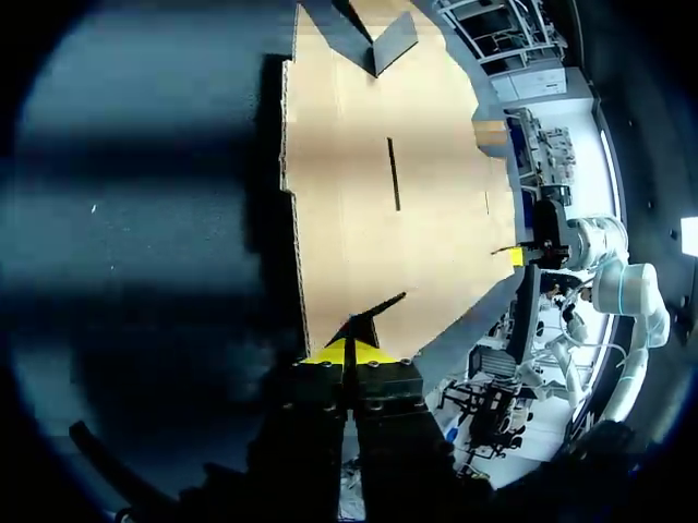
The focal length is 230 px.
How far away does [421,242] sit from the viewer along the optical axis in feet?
0.457

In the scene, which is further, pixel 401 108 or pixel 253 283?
pixel 401 108

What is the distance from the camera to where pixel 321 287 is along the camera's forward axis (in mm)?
93

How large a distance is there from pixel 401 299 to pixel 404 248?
28 millimetres

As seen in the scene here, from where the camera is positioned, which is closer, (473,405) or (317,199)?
(317,199)

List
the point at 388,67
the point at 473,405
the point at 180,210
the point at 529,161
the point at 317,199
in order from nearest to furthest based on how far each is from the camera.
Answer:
the point at 180,210, the point at 317,199, the point at 388,67, the point at 473,405, the point at 529,161

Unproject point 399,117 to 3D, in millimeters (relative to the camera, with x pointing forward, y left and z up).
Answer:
(127, -31, 89)

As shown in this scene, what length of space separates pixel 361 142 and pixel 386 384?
107 millimetres

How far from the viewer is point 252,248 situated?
7.6 cm

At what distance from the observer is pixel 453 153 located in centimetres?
17.8

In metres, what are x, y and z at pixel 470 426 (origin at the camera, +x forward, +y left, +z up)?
(1.984, -1.489, -2.135)

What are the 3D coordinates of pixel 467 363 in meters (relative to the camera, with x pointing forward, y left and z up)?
(1.503, -0.914, -0.849)

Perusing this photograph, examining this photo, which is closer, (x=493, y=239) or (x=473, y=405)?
(x=493, y=239)

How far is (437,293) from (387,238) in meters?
0.067

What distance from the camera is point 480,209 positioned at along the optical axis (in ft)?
0.720

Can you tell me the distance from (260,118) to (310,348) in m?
0.097

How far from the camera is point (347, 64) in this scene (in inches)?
3.88

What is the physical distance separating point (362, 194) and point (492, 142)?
0.242m

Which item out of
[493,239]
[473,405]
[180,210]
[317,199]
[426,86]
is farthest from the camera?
[473,405]

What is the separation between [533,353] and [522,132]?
3.846 meters

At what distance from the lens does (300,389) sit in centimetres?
6.7

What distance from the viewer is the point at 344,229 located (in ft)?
0.324

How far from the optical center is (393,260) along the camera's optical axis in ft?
0.396
